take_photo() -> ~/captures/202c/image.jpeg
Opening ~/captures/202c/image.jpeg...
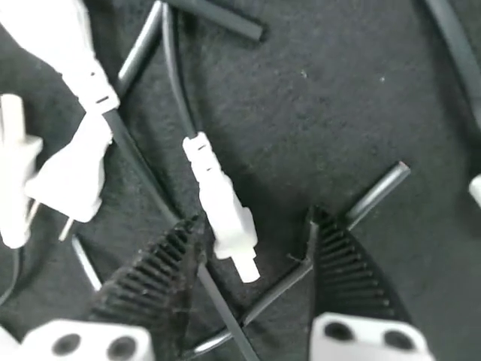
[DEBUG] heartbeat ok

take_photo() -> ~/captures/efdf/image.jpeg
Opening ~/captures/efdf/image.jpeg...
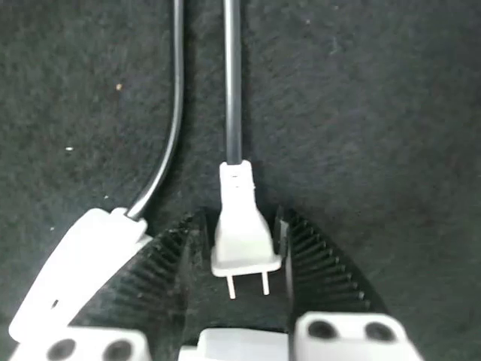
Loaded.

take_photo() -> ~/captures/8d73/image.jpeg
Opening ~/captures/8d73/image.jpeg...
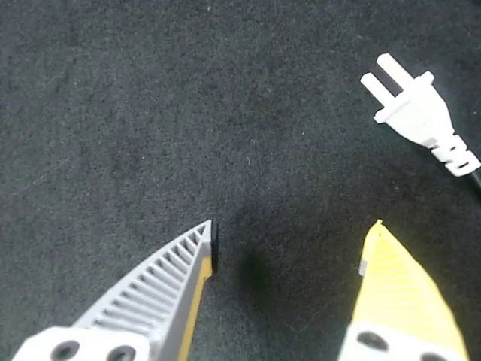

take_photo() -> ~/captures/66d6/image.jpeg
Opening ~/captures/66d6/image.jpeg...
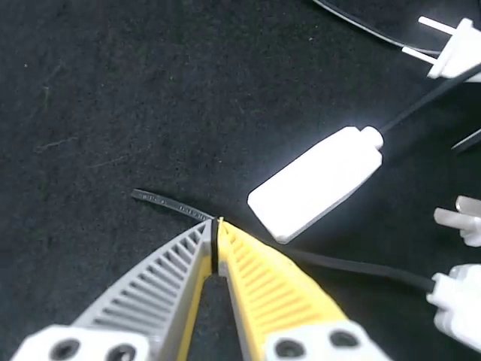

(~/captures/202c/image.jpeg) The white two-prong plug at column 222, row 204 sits 11.3 centimeters from the camera.
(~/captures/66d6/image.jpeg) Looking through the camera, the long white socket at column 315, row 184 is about 12.2 centimeters away.
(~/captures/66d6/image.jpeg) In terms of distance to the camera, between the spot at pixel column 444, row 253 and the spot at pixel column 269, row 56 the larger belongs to the spot at pixel column 269, row 56.
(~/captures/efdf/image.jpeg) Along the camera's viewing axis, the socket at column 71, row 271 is 11.1 centimeters out.
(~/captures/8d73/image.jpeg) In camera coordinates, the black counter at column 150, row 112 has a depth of 15.2 centimeters.
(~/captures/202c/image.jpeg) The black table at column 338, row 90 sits 10.5 centimeters from the camera.
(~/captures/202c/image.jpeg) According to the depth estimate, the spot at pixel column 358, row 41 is 9.9 centimeters from the camera.
